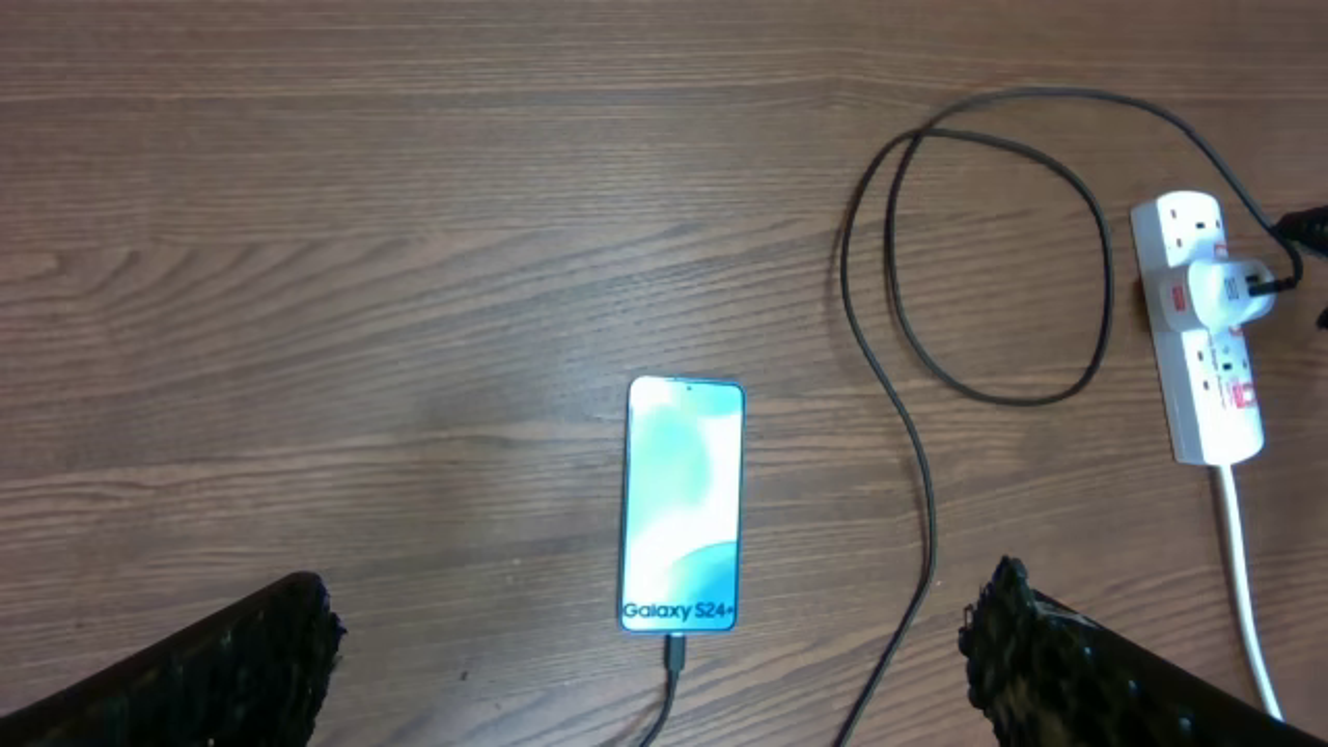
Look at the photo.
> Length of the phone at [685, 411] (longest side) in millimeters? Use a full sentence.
End to end, the phone at [685, 411] spans about 157 mm.
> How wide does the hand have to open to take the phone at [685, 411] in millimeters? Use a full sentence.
Width-wise, the phone at [685, 411] comes in at 75 mm.
